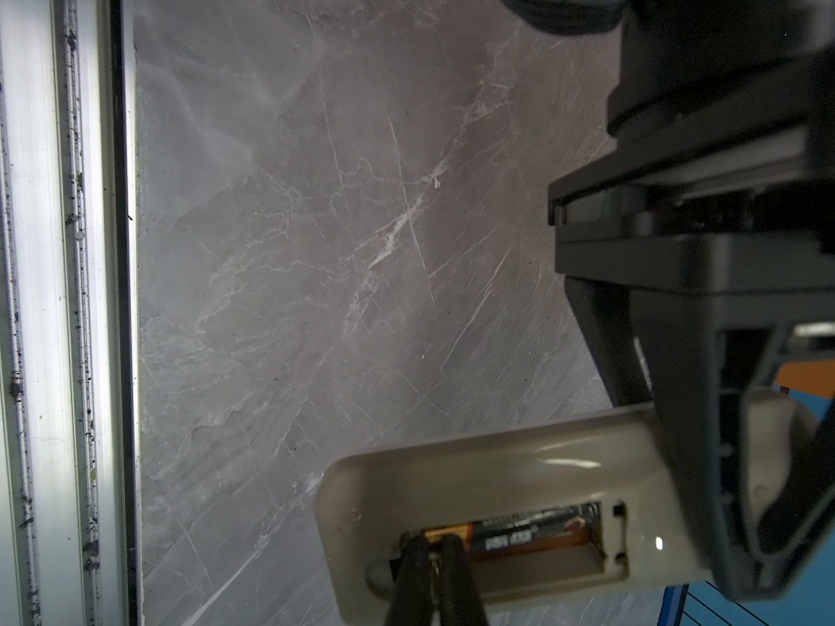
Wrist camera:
Prompt: Imagine someone sliding the aluminium rail seen at (23,358) over to the remote control seen at (500,472). Right or left, in the image?
Response: right

Prompt: The remote control seen at (500,472) is fixed in place. Closer to the camera or farther from it: which way does the aluminium rail seen at (23,358) have to go to reach it?
Response: closer

Prompt: Direction in the image for moving the remote control seen at (500,472) to the aluminium rail seen at (23,358)? Answer up or down.
Response: up

